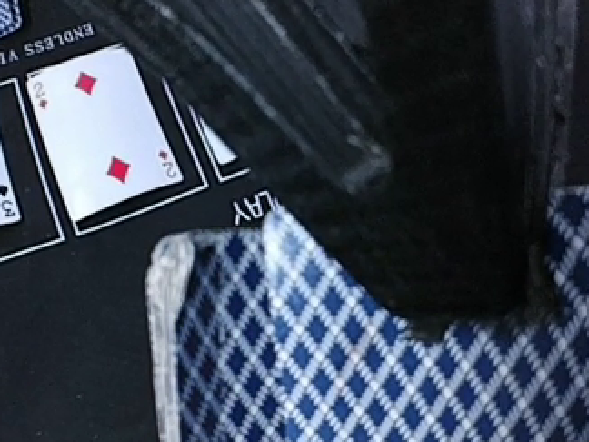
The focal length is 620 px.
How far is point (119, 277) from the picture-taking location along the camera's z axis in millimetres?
286

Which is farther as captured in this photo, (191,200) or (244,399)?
(191,200)

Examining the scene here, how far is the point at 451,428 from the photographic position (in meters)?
0.057

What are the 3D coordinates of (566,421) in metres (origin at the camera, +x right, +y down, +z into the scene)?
(0.024, 0.018, 0.049)

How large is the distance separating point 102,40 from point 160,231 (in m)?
0.114

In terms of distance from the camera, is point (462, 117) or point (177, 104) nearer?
point (462, 117)

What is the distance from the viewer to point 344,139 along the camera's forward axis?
0.173ft

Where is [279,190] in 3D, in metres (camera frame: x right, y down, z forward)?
(-0.001, -0.003, 0.056)

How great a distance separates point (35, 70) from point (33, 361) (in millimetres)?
152

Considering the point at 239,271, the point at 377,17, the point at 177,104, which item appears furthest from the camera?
the point at 177,104

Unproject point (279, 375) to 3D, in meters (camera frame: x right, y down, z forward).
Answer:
(-0.002, 0.017, 0.068)

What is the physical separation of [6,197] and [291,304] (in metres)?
0.257

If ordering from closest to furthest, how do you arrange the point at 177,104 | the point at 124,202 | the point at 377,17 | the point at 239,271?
the point at 377,17
the point at 239,271
the point at 124,202
the point at 177,104

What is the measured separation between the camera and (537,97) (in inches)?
1.65

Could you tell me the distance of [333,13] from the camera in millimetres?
59

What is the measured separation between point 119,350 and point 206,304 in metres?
0.228

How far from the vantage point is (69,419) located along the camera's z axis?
10.17 inches

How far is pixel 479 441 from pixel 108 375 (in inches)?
9.56

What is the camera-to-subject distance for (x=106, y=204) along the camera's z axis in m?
0.291

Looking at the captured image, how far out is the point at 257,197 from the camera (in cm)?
31.1

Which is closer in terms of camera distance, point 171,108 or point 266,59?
point 266,59

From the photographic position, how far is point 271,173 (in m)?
0.056
